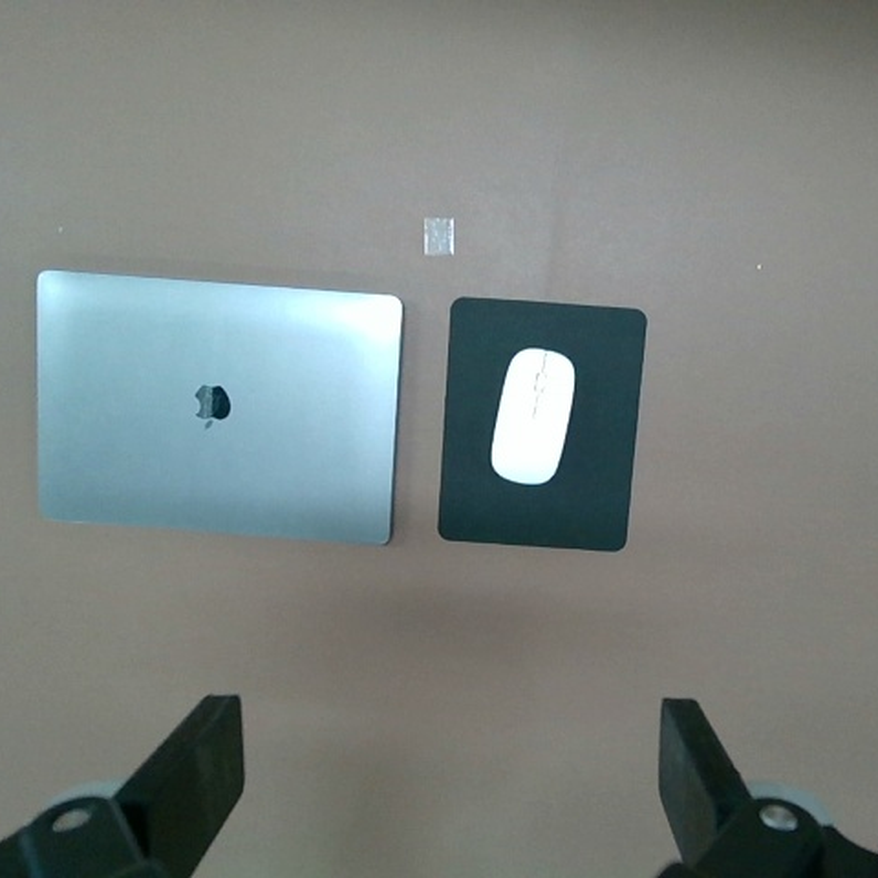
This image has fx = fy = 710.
In reality, the white mouse at pixel column 538, row 379 is 0.060 metres wide.
The white mouse at pixel column 538, row 379 lies at roughly 0.598 metres from the camera.
Between the white mouse at pixel column 538, row 379 and the silver laptop at pixel column 205, row 406, the bigger item is the silver laptop.
